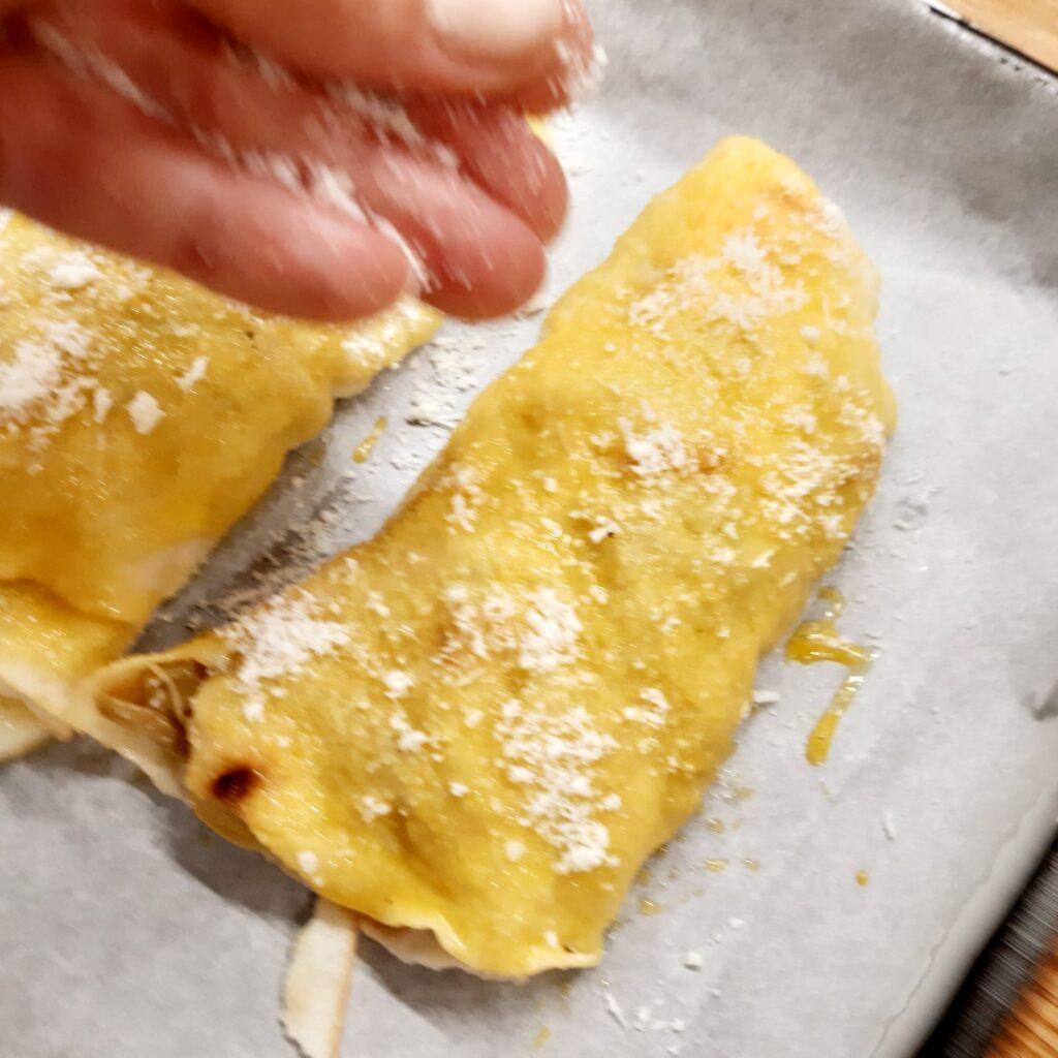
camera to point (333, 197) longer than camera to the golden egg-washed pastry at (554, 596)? No.
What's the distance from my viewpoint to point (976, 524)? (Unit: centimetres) I'd say 30.9 cm.
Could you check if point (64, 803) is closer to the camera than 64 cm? Yes.
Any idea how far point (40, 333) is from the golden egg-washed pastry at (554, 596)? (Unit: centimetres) Close to 10.5 cm.
